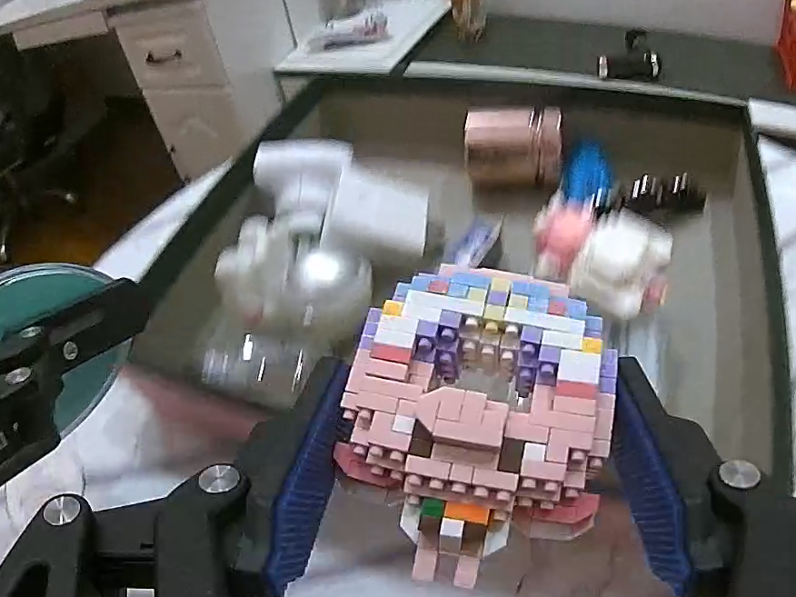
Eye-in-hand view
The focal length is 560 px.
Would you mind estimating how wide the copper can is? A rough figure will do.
0.05 m
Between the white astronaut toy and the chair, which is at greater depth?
The chair
